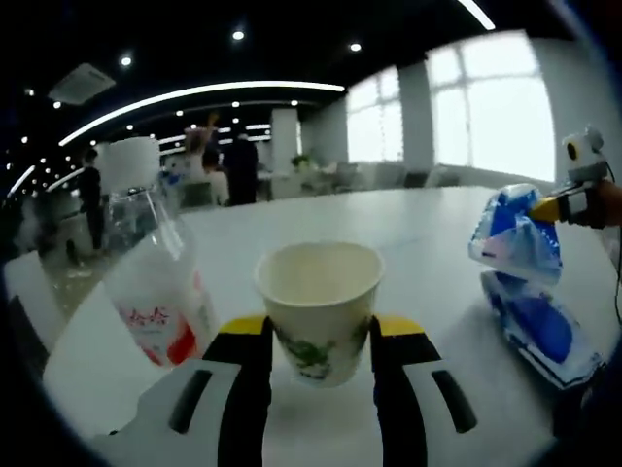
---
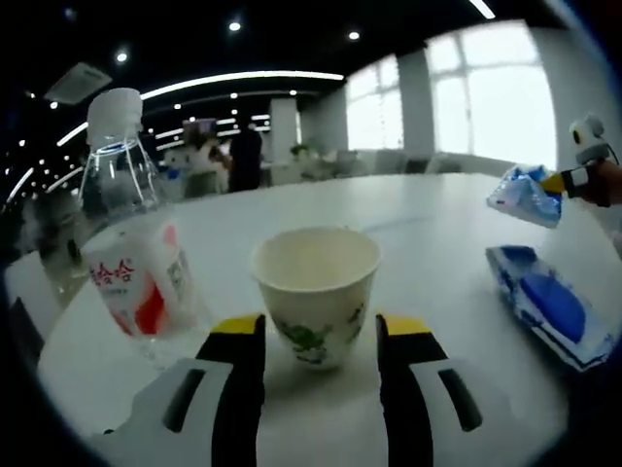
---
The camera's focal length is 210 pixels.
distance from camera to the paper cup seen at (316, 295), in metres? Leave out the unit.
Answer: 0.08
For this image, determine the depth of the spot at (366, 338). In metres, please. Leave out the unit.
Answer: 0.14
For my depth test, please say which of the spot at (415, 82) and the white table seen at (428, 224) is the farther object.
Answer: spot at (415, 82)
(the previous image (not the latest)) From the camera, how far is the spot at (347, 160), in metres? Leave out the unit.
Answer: 4.47
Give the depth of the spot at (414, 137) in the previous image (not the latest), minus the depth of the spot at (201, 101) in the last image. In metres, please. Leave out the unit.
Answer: -0.99
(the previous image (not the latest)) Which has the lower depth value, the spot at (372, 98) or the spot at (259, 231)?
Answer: spot at (259, 231)
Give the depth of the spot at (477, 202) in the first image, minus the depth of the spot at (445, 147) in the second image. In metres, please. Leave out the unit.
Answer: -1.44
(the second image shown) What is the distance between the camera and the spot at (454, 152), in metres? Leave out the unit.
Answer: 2.07
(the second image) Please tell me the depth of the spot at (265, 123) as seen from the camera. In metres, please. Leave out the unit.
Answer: 5.00
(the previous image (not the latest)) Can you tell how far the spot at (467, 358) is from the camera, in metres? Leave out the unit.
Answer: 0.12
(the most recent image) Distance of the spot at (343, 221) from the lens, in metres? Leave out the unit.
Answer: 0.39
